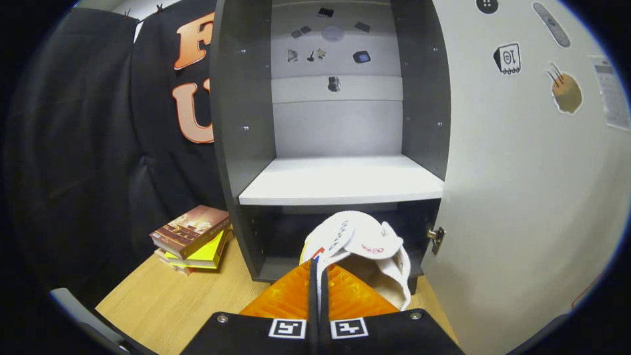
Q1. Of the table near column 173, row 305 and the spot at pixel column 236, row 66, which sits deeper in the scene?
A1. the table near column 173, row 305

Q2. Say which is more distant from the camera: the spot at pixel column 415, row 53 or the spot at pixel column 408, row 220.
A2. the spot at pixel column 408, row 220

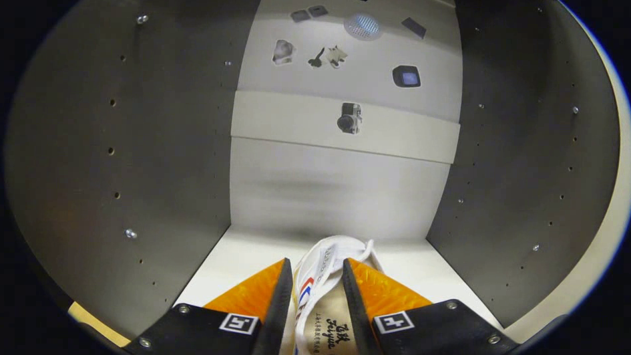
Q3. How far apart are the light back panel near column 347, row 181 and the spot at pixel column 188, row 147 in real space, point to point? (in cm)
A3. approximately 20.8 cm

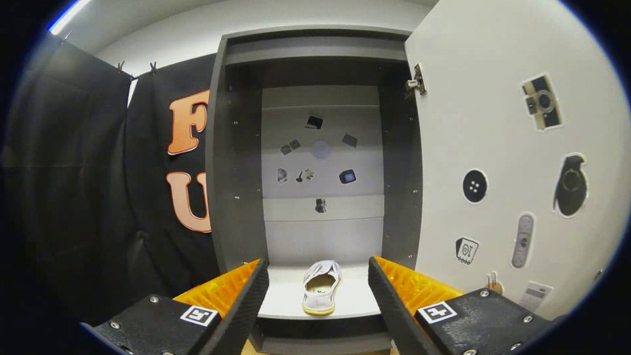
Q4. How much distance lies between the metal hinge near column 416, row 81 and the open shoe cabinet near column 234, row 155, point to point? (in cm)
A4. approximately 35.5 cm

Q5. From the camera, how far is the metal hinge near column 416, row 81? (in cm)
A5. approximately 30.1 cm

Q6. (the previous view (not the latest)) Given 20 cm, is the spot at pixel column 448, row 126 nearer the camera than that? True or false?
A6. false

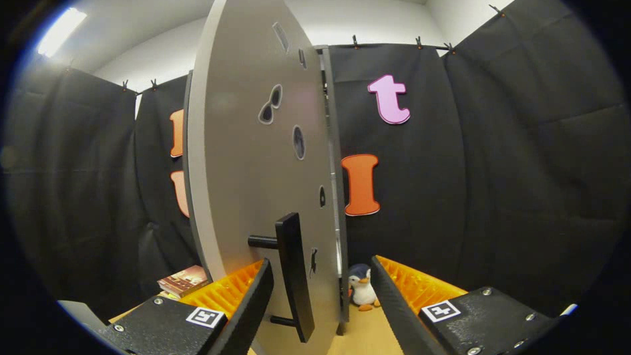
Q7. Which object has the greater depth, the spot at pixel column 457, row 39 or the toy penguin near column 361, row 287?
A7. the spot at pixel column 457, row 39

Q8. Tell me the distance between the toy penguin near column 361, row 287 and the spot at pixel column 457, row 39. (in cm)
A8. approximately 204.3 cm

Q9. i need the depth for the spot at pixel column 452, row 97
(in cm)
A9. approximately 90.2 cm

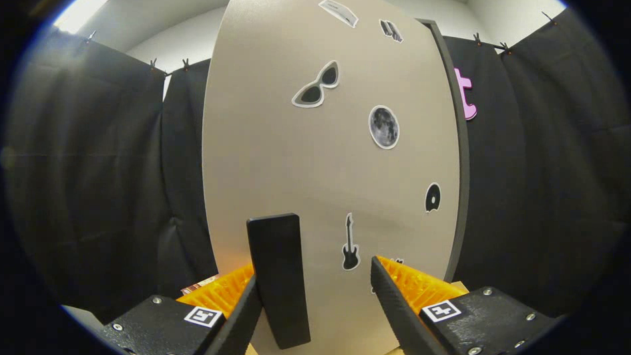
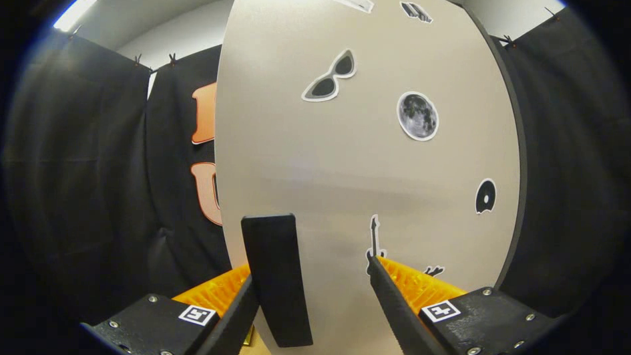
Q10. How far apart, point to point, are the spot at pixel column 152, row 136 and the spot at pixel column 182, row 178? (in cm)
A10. approximately 30.5 cm

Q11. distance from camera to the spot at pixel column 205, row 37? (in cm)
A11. approximately 87.5 cm

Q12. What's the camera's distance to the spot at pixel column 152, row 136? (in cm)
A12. approximately 81.9 cm

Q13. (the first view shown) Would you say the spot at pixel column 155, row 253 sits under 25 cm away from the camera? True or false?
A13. false

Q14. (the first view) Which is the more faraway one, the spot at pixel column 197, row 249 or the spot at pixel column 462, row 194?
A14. the spot at pixel column 197, row 249

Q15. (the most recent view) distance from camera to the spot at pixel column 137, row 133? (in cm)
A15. approximately 78.0 cm

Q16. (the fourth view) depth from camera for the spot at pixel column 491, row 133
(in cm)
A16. approximately 73.9 cm

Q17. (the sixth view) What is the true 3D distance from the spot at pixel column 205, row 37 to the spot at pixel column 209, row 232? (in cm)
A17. approximately 119.1 cm

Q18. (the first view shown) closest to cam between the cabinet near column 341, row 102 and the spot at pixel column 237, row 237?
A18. the spot at pixel column 237, row 237

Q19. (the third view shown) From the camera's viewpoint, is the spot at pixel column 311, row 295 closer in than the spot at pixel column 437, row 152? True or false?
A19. false

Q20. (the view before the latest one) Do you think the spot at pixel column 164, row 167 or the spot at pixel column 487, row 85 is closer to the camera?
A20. the spot at pixel column 487, row 85

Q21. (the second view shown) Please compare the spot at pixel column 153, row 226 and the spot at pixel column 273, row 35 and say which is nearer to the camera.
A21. the spot at pixel column 153, row 226

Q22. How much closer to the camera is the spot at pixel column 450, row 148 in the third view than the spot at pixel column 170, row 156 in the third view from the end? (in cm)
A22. 77.1 cm

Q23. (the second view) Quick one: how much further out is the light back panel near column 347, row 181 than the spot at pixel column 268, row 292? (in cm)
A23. approximately 20.2 cm

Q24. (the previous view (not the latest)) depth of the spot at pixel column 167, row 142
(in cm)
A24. approximately 95.5 cm

